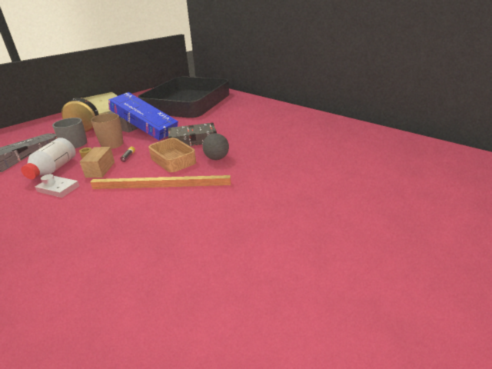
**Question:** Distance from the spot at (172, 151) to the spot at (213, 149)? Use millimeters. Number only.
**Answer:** 124

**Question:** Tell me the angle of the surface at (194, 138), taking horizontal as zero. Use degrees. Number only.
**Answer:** 89

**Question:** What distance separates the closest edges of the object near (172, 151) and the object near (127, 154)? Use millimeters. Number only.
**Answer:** 46

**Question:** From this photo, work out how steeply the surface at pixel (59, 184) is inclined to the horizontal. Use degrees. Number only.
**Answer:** 1

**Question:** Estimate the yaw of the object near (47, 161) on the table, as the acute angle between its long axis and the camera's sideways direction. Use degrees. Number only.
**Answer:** 78

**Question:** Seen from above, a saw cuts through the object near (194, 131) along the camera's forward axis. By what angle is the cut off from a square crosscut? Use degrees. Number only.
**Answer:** 12

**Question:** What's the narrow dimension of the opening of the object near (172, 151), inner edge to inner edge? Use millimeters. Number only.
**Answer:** 59

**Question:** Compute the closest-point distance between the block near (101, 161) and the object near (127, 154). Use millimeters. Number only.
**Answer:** 14

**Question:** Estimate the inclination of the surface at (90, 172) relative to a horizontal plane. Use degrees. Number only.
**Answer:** 90

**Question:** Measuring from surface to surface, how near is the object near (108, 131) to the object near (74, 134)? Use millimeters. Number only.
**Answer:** 37

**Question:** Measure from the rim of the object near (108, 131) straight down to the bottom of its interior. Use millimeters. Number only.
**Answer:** 60

